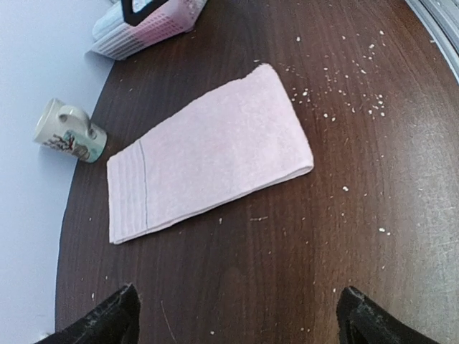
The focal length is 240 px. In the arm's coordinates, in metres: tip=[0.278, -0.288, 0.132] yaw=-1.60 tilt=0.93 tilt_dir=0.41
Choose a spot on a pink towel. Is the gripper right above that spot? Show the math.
Pink towel: at (215, 154)
Where the gripper would land: (307, 286)
Error right in the picture ≈ -0.086 m
Error up in the picture ≈ 0.141 m
Picture right, in the arm's axes = (cos(yaw), sin(yaw)) = (cos(-1.60), sin(-1.60)) = (-0.029, -1.000)
Picture up, in the arm's axes = (-sin(yaw), cos(yaw)) = (1.000, -0.029)
Move = error right * picture right + error up * picture up = -0.086 * (-0.029, -1.000) + 0.141 * (1.000, -0.029) = (0.143, 0.082) m
New position = tip + move = (0.278, -0.288) + (0.143, 0.082) = (0.421, -0.206) m
Length of the move = sqrt(0.143^2 + 0.082^2) = 0.165 m
Lined up (within 0.02 m)? 0.165 >= 0.02, so no
